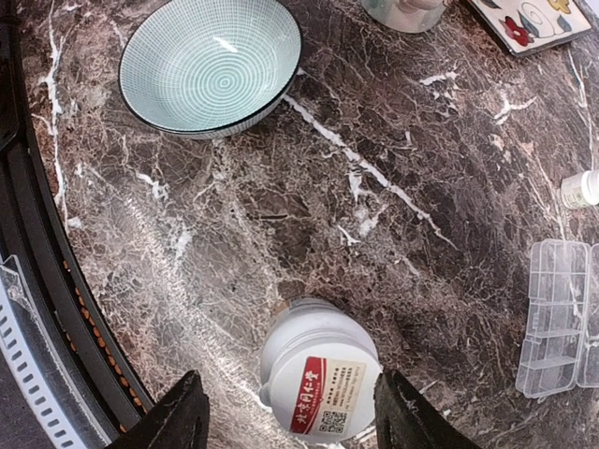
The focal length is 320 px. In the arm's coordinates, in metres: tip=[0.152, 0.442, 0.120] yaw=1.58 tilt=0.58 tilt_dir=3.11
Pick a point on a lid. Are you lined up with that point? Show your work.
Lid: pixel (319, 390)
Where the gripper would land: (292, 387)
Gap right in the image ≈ 0.009 m
Gap up in the image ≈ -0.001 m
Image right, in the arm's axes = (cos(yaw), sin(yaw)) = (cos(1.58), sin(1.58)) = (-0.009, 1.000)
Image up, in the arm's axes = (-sin(yaw), cos(yaw)) = (-1.000, -0.009)
Move = gap right × image right + gap up × image up = 0.009 × (-0.009, 1.000) + (-0.001) × (-1.000, -0.009) = (0.001, 0.009) m
Target = tip + move = (0.152, 0.442) + (0.001, 0.009) = (0.153, 0.451) m
Length of the move = √(0.001² + 0.009²) = 0.009 m
Lined up (within 0.02 m)? 0.009 < 0.02, so yes
